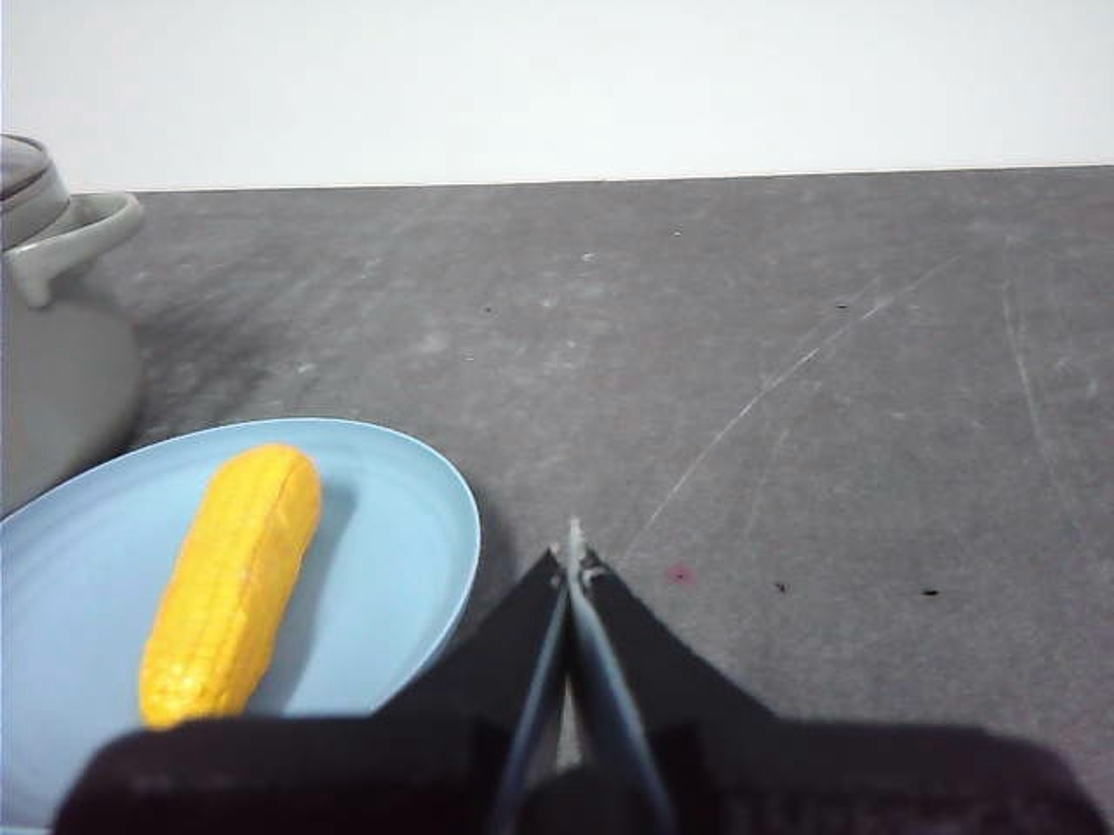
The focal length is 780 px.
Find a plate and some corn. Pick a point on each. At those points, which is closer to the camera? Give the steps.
Plate: pixel (392, 576), depth ≈ 30.4 cm
Corn: pixel (235, 580), depth ≈ 25.8 cm
Depths: 25.8 < 30.4
Answer: corn
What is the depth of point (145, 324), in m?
0.530
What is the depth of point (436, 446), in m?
0.386
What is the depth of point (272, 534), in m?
0.283
